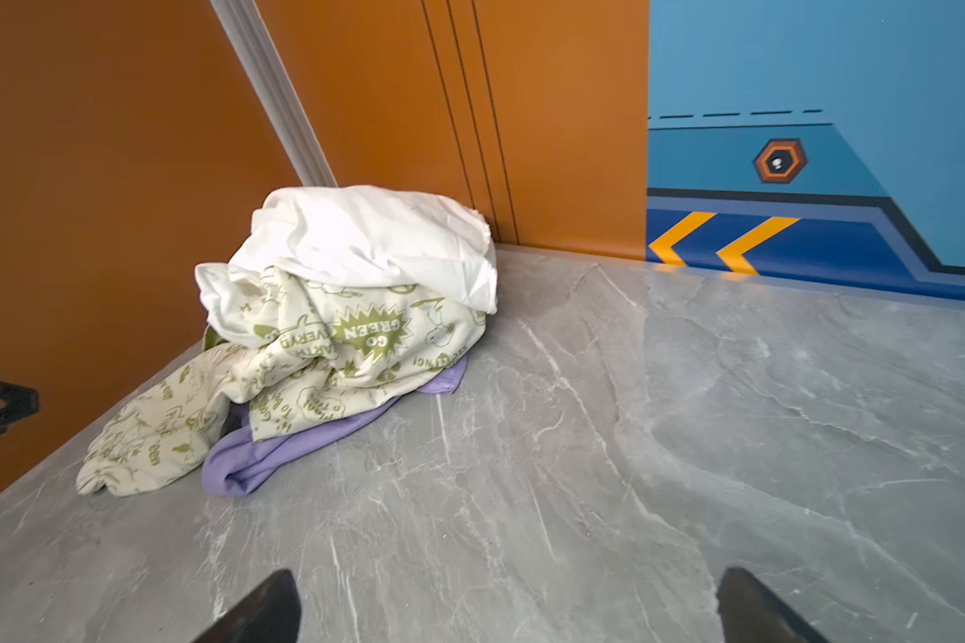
Input: Based on this wrist cam shot, is the cream garment located at (352, 348) left of where the TCP is now? Return a boolean.
Output: True
Input: For the cloth located at (361, 236), what's the left/right correction for the gripper in mm? Count right as positive.
Output: -138
Input: Forward distance along the gripper's pointing direction, fingertips to the cream garment located at (352, 348) in mm?
Output: 300
Input: Ignoring left-right and up-down, how far ahead of the fingers along the tool axis is the cloth located at (361, 236) in mm?
Output: 352
